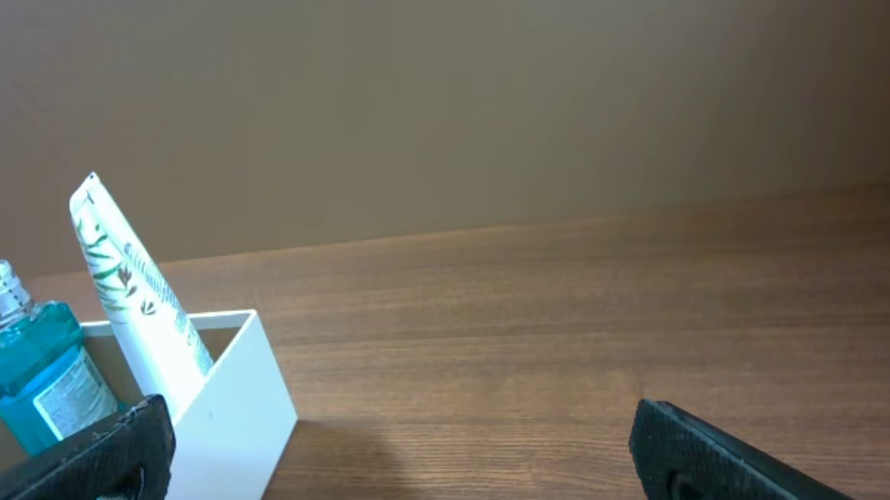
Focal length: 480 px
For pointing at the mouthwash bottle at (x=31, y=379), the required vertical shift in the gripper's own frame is down.
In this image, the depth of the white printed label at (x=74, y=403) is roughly 31 centimeters.
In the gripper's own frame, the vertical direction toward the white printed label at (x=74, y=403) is down.
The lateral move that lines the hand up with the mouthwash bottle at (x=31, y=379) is 23 centimeters to the left.
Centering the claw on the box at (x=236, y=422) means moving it 11 centimeters to the left and 15 centimeters down.
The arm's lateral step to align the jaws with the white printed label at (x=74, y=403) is 22 centimeters to the left.
